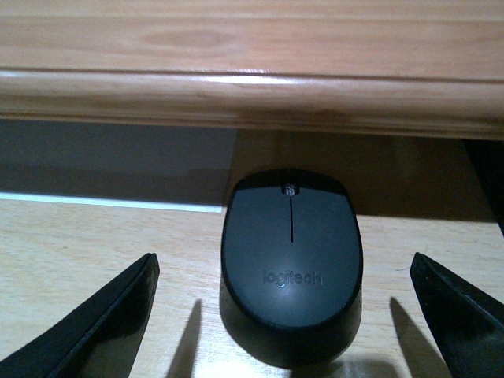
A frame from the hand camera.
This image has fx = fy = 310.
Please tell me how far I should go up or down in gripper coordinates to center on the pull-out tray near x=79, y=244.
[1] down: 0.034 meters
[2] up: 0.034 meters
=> [1] down: 0.034 meters
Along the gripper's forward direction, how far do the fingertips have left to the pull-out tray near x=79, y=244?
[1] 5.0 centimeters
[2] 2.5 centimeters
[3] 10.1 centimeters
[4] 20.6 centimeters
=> [1] 5.0 centimeters
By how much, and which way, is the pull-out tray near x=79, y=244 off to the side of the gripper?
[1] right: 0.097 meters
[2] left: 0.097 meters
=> [2] left: 0.097 meters
